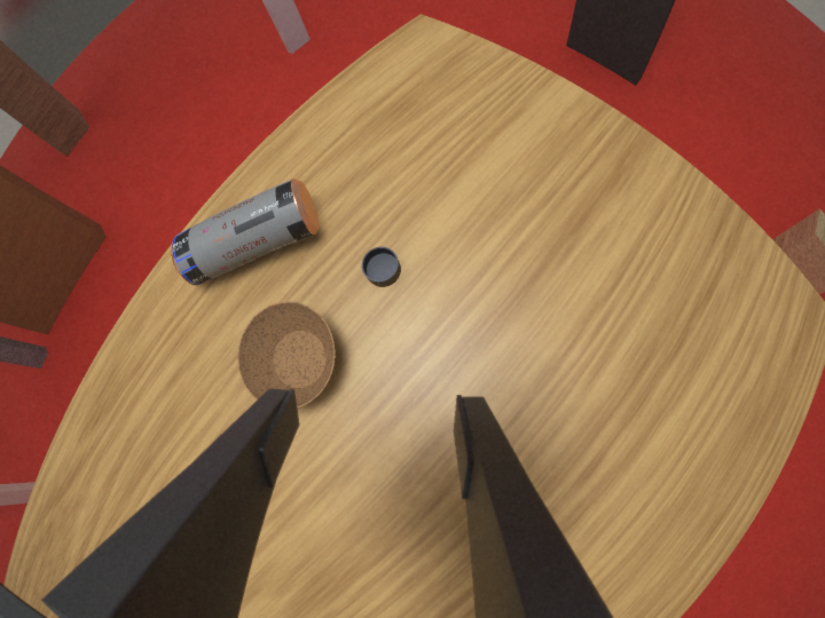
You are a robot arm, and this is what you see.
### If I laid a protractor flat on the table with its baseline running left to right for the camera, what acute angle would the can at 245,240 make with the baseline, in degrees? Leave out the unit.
18

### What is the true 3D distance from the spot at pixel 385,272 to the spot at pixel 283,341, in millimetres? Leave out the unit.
104

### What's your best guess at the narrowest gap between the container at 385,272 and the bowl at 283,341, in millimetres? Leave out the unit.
49

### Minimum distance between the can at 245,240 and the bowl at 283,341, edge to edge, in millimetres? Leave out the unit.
53

